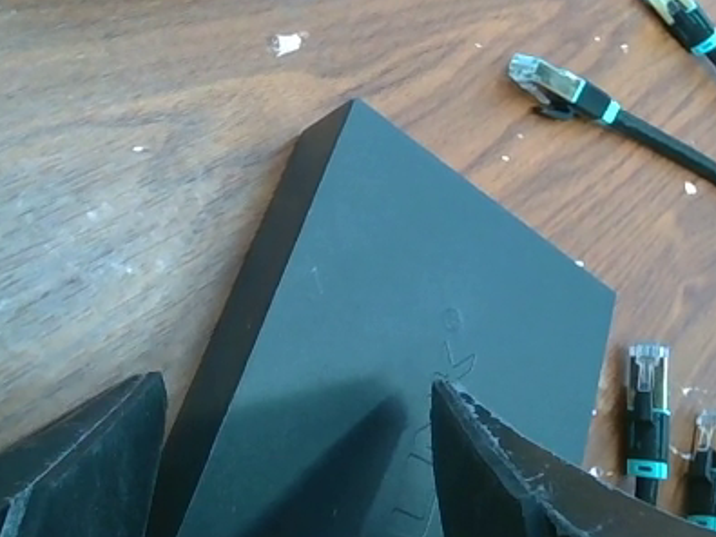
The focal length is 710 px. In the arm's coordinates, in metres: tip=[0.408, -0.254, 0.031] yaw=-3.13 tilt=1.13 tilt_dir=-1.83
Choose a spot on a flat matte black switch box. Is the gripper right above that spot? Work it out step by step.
Flat matte black switch box: pixel (414, 327)
Going straight down, the gripper lands at: (295, 392)
Offset right in the picture ~ 0.027 m
Offset up in the picture ~ 0.015 m
Picture right, in the arm's axes = (cos(yaw), sin(yaw)) = (cos(-3.13), sin(-3.13)) = (-1.000, -0.012)
Picture up, in the arm's axes = (-sin(yaw), cos(yaw)) = (0.012, -1.000)
Move = offset right * picture right + offset up * picture up = 0.027 * (-1.000, -0.012) + 0.015 * (0.012, -1.000) = (-0.027, -0.015) m
New position = tip + move = (0.408, -0.254) + (-0.027, -0.015) = (0.381, -0.269) m
Length of the move = sqrt((-0.027)**2 + (-0.015)**2) = 0.031 m
Lined up (within 0.02 m)? 0.031 >= 0.02, so no
